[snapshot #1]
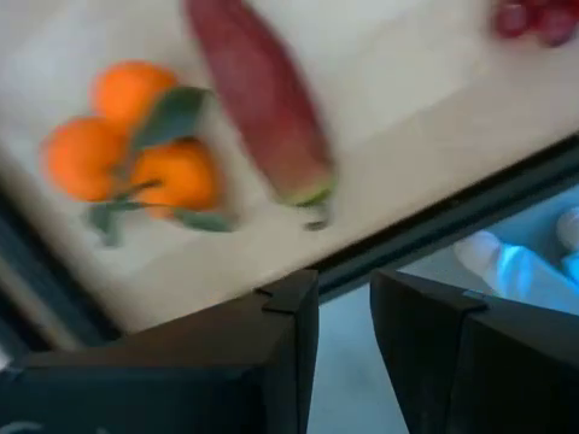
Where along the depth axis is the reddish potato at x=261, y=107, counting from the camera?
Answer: Depth: 182mm.
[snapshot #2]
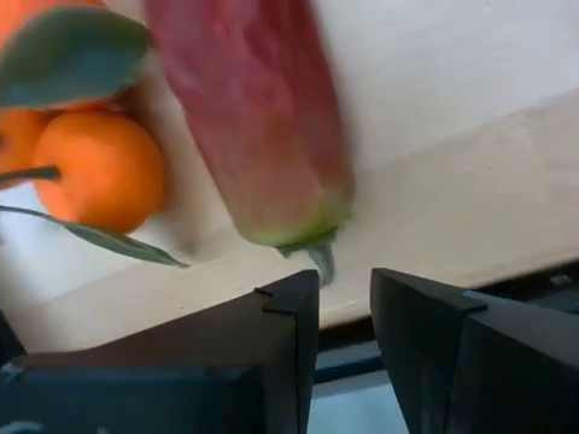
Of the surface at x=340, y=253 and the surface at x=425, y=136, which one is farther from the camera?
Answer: The surface at x=340, y=253 lies farther out.
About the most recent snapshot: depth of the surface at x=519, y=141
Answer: About 118mm from the camera.
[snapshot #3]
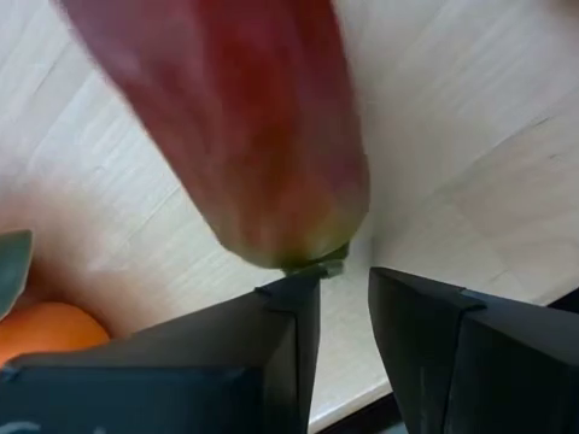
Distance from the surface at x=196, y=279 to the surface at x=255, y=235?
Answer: About 40mm apart.
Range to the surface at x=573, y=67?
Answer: I'd estimate 88mm.
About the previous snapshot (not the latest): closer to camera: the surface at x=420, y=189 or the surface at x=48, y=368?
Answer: The surface at x=48, y=368 is closer to the camera.
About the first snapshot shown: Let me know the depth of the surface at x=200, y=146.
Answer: The surface at x=200, y=146 sits about 215mm away.
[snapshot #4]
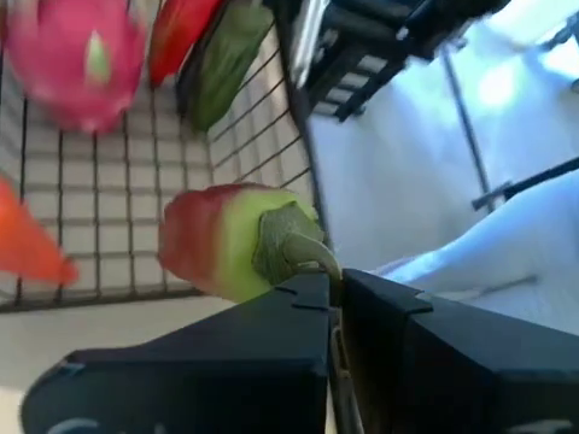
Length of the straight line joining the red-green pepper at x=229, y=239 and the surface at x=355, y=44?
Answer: It's about 538mm.
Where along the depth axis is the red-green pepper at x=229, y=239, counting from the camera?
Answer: I'd say 118mm.
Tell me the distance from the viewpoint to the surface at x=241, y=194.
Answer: It's roughly 122mm from the lens.
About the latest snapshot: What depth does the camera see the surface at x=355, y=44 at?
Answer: It's about 574mm away.
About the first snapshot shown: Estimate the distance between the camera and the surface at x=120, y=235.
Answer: Somewhere near 252mm.
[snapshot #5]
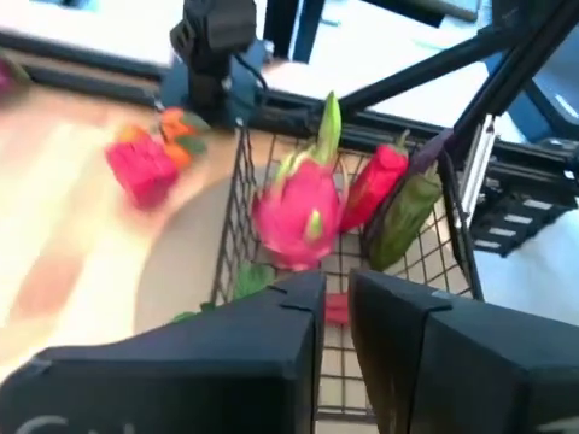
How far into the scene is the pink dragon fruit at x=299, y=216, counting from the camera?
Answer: Close to 376mm.
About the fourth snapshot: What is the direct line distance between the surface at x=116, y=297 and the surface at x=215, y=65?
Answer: Roughly 210mm in a straight line.
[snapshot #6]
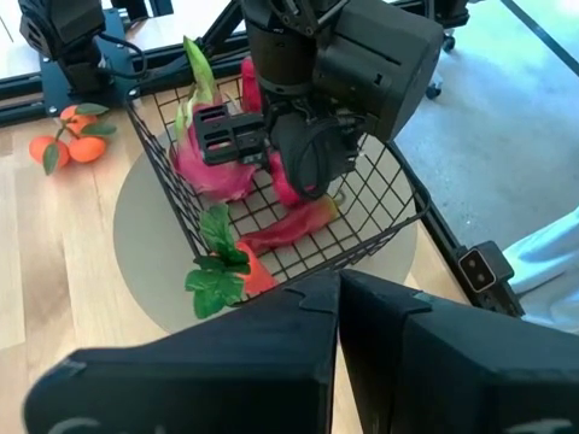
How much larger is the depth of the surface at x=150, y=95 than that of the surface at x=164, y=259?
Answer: It's 133mm farther away.
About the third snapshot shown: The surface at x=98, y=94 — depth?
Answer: Close to 116mm.
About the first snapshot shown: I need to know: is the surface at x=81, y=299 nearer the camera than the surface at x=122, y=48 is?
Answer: no
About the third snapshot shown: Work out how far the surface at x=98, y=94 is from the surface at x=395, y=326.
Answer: Close to 104mm.
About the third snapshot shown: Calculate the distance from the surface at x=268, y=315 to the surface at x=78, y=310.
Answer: Close to 104mm.
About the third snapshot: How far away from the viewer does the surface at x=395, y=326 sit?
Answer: 80mm or so.
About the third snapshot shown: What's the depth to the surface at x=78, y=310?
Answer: I'd estimate 140mm.
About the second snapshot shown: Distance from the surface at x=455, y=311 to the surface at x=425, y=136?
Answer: Around 78mm.
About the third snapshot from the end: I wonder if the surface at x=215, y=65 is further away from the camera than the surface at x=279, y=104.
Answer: no
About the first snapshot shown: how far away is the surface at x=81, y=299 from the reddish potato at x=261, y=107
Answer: roughly 186mm
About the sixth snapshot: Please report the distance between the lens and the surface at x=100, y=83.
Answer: The depth is 560mm.
